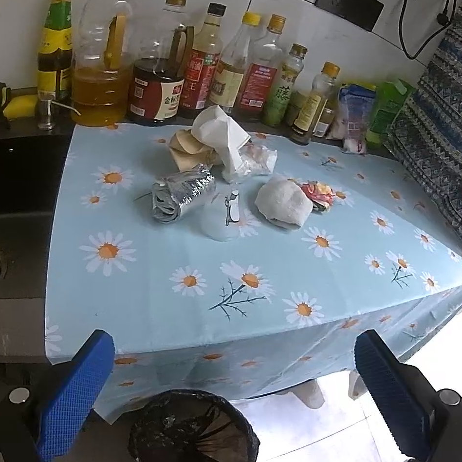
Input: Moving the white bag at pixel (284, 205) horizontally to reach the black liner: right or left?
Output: Left.
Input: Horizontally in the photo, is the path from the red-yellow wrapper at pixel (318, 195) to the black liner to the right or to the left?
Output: Left.
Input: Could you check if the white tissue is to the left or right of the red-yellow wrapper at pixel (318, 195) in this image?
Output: Left.
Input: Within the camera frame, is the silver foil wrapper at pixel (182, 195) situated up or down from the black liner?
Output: Up.
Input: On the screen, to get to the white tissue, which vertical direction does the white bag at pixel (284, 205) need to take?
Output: Up.
